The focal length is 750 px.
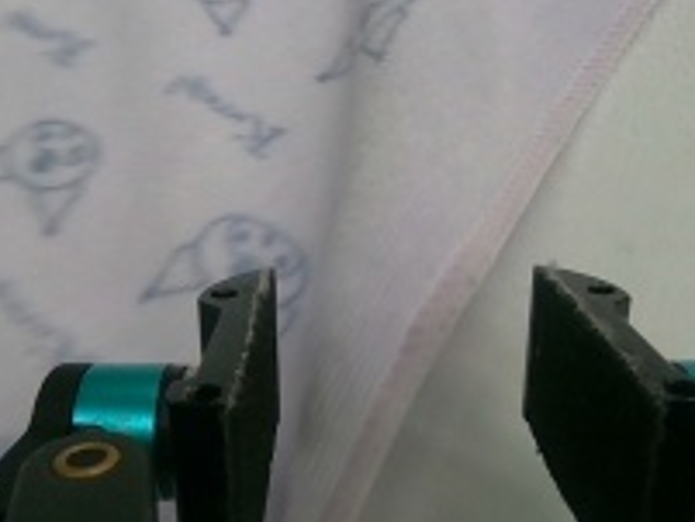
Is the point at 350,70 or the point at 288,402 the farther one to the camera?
the point at 350,70

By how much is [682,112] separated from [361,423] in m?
0.091

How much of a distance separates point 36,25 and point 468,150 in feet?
0.330

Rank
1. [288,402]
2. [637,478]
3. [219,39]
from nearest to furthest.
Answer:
[637,478] < [288,402] < [219,39]

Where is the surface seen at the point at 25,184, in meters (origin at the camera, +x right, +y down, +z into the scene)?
(-0.060, -0.014, 0.138)

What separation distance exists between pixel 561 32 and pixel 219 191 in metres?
0.084

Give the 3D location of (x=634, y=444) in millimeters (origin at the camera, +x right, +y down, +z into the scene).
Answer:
(28, 18, 72)

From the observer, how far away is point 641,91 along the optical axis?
0.507ft

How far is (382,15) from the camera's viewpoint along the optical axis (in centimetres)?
15.6

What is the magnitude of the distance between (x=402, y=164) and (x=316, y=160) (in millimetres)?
16

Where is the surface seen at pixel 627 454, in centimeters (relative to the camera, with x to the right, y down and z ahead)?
(2.8, 1.9, 7.4)

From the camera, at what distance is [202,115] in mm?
146

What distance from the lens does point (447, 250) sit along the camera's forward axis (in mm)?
123

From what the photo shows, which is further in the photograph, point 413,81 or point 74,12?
point 74,12

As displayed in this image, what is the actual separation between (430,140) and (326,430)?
0.055 meters

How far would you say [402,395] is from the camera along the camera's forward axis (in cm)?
12.1

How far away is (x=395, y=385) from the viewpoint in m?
0.121

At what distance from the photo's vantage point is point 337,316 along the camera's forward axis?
111 mm

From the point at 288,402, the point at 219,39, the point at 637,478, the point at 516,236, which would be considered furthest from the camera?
the point at 219,39

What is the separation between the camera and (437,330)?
11.9 centimetres

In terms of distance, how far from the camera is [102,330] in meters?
0.116

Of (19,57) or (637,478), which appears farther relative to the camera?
(19,57)

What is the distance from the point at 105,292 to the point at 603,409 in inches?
3.11
